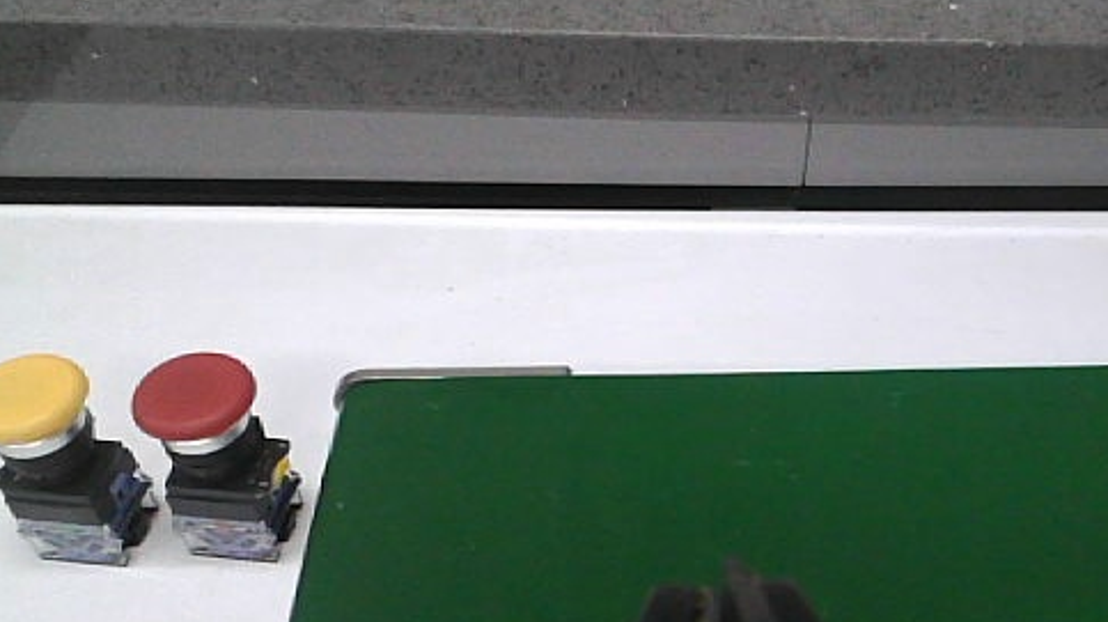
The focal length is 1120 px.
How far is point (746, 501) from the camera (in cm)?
35.6
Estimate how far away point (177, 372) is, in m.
0.379
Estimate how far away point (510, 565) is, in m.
0.336
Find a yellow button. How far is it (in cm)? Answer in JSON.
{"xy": [33, 398], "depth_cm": 36.9}
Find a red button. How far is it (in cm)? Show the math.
Position in the image: (191, 398)
Edge pixels: (134, 397), (253, 397)
Span in the image = 253 - 134 = 119 px
Physical span ≈ 3.8 cm
Depth = focal length × physical span / span in the image = 1120 × 3.8 / 119 = 35.8 cm
